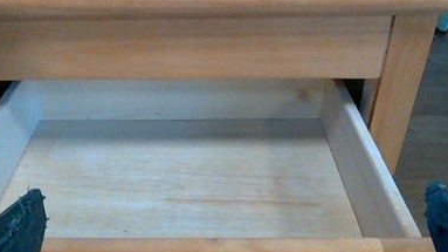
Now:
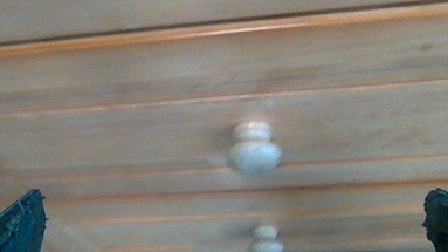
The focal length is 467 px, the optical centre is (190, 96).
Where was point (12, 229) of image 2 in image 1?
on the gripper
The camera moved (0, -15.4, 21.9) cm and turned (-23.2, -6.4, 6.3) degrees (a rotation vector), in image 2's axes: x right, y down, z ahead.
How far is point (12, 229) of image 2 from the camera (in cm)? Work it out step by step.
In image 1: it moves with the camera, so can't triangulate
Depth ≈ 8.3 cm
